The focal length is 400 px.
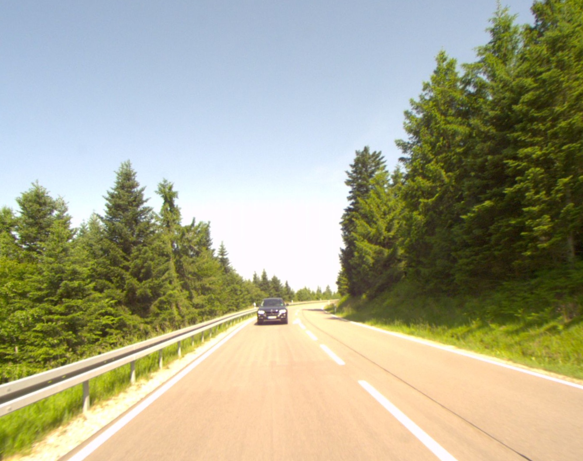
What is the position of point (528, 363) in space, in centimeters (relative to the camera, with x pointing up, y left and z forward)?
(-319, -561, 934)

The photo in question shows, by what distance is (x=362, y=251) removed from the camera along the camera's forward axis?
3622 centimetres

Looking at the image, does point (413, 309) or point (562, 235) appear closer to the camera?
point (562, 235)

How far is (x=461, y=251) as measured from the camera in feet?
66.4

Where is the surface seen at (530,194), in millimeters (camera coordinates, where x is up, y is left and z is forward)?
(1141, -8193, 14608)

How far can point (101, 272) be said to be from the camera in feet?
89.3

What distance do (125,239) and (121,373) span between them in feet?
73.9

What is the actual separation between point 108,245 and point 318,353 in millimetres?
20530

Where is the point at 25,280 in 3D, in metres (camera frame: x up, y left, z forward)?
(-2.41, 12.90, 18.41)

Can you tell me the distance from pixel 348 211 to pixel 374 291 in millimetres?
14681

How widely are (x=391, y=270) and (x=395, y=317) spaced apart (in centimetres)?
1035

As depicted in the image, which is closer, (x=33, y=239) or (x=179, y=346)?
(x=179, y=346)

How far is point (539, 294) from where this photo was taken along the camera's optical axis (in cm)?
1328

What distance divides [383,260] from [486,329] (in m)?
21.1

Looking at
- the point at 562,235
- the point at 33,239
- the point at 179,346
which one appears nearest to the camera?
the point at 179,346

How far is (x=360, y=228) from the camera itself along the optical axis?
3710 centimetres

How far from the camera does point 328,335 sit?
1706cm

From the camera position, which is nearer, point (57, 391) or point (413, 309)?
point (57, 391)

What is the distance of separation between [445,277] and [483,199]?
543 centimetres

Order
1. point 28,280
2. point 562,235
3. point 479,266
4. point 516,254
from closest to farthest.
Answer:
point 562,235 < point 516,254 < point 479,266 < point 28,280

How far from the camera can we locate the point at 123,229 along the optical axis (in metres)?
27.1

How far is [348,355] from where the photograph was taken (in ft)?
36.0

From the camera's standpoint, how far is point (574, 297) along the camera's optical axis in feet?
42.9
